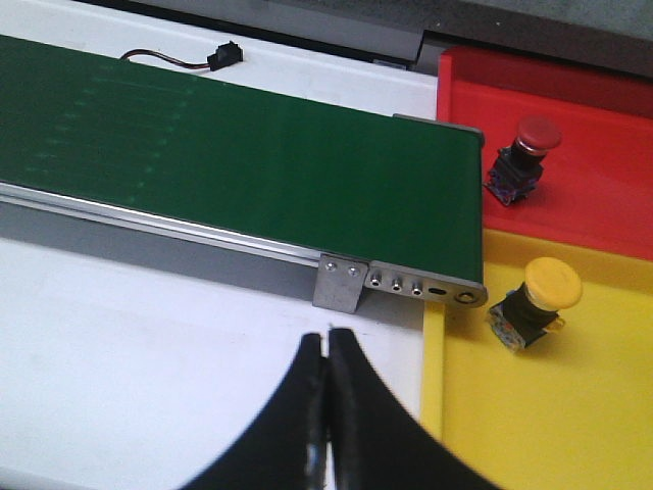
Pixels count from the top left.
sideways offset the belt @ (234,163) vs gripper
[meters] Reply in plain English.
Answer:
For the fingers to line up with the belt @ (234,163), the hand should shift 0.071 m to the left.
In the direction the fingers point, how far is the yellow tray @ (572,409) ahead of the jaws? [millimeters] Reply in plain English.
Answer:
Along the tool axis, the yellow tray @ (572,409) sits beyond the tool tip by 194 mm.
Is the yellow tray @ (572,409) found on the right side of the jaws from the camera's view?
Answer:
Yes.
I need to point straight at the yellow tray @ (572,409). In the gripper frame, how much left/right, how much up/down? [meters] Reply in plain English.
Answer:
In gripper coordinates, pointing the fingers straight at the yellow tray @ (572,409) calls for a shift of 0.171 m to the right and 0.171 m down.
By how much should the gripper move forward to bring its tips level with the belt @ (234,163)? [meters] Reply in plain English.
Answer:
To be level with the belt @ (234,163), the gripper must still advance 0.268 m.
